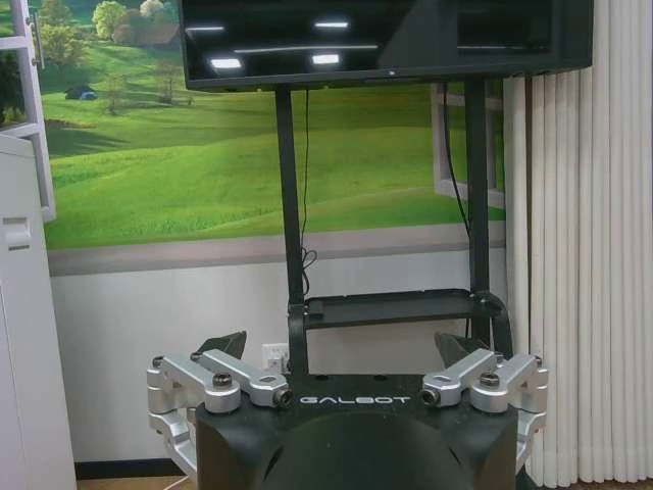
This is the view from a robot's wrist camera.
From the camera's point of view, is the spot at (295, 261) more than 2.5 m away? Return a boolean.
false
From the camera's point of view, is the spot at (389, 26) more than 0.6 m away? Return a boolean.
true
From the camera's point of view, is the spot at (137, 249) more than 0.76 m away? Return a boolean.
true
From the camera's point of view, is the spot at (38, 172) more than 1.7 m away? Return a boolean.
false
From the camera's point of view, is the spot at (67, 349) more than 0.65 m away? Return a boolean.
true
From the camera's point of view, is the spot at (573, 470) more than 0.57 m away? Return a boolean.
true
